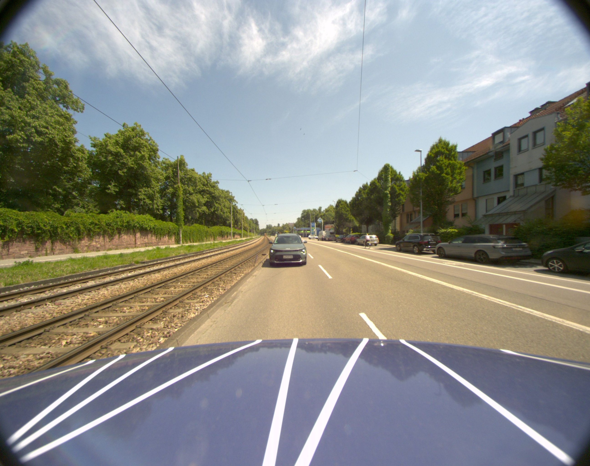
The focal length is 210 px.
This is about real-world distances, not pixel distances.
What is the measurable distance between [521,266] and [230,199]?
7088cm

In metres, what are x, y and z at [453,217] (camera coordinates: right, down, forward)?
(18.37, -2.08, 24.16)

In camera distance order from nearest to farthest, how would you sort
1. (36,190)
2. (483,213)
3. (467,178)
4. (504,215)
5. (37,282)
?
1. (37,282)
2. (504,215)
3. (36,190)
4. (483,213)
5. (467,178)

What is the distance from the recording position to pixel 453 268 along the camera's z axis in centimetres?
1001

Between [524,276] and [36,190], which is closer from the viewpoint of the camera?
[524,276]

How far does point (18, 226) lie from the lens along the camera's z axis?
1195 cm

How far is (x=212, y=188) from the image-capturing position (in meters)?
47.8

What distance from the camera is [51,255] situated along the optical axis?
13.8m

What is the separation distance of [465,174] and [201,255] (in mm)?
27353

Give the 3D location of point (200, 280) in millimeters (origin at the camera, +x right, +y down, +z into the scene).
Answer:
(-3707, 1743, 8050)

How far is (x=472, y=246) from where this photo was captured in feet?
38.8

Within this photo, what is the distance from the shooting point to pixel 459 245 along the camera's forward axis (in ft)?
41.8

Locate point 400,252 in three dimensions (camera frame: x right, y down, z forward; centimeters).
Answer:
(971, 165, 1929)

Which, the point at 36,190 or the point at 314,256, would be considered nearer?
the point at 314,256

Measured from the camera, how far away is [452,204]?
66.5 ft

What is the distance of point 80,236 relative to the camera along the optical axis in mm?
15560

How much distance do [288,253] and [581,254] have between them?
1091 cm

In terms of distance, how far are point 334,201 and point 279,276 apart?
158ft

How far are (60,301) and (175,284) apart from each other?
266 centimetres

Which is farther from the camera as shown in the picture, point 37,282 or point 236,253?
point 236,253

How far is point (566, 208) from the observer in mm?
13696

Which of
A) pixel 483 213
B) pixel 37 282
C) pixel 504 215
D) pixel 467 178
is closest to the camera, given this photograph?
pixel 37 282

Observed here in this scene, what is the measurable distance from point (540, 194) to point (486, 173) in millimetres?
6454
